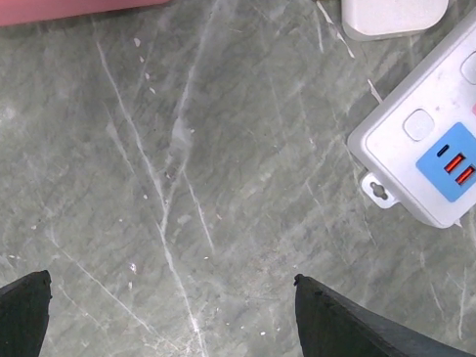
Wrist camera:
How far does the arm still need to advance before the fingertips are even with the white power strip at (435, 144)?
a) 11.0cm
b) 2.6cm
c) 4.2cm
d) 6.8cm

a)

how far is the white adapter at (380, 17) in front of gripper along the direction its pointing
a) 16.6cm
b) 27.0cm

a)

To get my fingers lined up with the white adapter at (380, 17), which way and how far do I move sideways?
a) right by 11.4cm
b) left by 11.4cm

a)

